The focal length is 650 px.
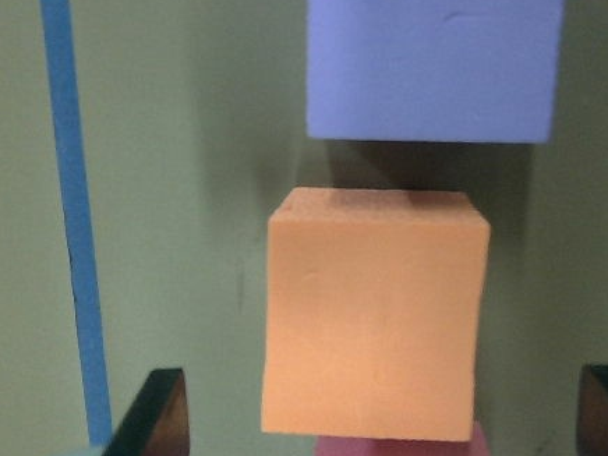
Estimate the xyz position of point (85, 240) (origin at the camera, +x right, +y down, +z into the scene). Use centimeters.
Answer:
(-7.9, 0.5, 24.0)

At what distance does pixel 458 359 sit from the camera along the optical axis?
0.576 ft

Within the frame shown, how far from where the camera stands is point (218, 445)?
0.833 ft

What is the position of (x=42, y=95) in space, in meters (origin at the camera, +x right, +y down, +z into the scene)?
(-0.091, -0.046, 0.230)

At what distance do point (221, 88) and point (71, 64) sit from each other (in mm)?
52

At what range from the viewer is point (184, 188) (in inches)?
9.16

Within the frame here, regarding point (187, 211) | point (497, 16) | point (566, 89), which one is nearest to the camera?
point (497, 16)

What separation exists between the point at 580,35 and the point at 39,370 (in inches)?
8.99

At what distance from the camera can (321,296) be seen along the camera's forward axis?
0.175 m

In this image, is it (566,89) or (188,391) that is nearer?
(566,89)

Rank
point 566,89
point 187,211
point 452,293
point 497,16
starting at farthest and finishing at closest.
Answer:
point 187,211, point 566,89, point 452,293, point 497,16

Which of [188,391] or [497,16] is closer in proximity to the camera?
[497,16]

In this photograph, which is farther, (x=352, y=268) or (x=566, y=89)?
(x=566, y=89)

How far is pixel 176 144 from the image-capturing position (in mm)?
230

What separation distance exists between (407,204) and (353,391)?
0.057 meters

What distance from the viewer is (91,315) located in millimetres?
247

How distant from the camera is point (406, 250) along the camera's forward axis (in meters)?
0.171

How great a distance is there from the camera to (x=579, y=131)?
0.704ft

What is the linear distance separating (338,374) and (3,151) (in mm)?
146

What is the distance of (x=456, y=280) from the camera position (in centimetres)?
17.1

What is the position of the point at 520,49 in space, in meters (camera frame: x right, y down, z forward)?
(0.051, -0.042, 0.151)

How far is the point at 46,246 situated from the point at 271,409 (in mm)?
113

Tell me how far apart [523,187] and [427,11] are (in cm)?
9.1
